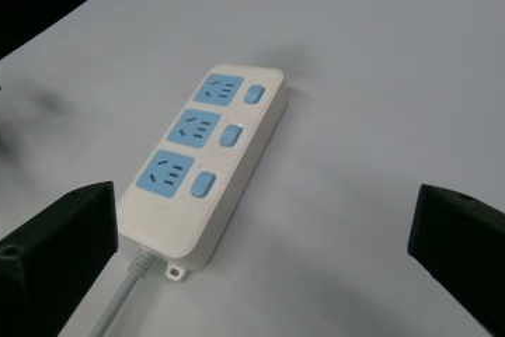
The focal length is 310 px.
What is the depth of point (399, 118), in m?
0.22
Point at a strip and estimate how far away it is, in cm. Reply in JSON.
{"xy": [205, 157], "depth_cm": 21.4}
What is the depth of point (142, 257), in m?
0.20
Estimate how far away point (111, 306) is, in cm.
18.7
